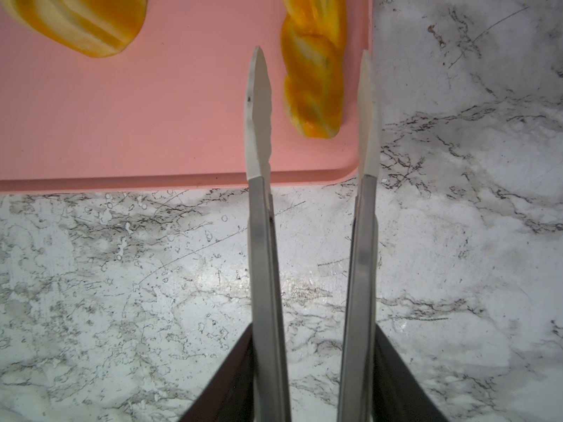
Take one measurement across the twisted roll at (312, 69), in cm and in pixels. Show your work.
True size ≈ 3.9 cm
Opposite edges: (286, 69), (341, 69)
Size in the image = 341 - 286 = 55 px
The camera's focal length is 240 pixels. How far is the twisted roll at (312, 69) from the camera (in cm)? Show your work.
Distance = focal length · true size / size in the image = 240 · 3.9 / 55 = 17.0 cm
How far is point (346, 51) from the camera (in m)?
0.184
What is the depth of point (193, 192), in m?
0.212
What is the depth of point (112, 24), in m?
0.170
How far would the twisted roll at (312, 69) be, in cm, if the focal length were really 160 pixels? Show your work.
Distance = focal length · true size / size in the image = 160 · 3.9 / 55 = 11.3 cm
